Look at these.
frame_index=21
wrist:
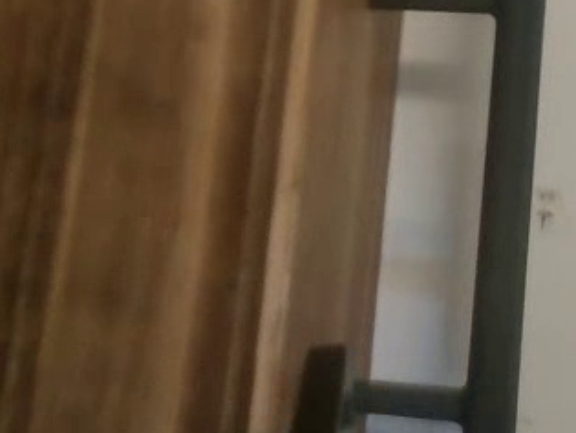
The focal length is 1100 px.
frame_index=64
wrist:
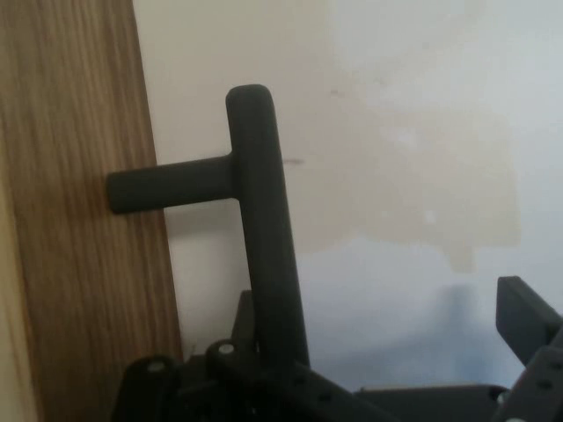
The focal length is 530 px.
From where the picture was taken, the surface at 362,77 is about 22.6 centimetres away.
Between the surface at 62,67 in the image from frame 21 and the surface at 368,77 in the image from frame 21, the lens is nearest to the surface at 62,67 in the image from frame 21.
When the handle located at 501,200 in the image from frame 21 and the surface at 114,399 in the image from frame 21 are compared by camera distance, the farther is the handle located at 501,200 in the image from frame 21.
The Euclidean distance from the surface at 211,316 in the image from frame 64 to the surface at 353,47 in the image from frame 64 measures 13.1 centimetres.
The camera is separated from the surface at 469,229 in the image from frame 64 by 22.2 centimetres.
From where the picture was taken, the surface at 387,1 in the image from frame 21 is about 33.8 centimetres away.
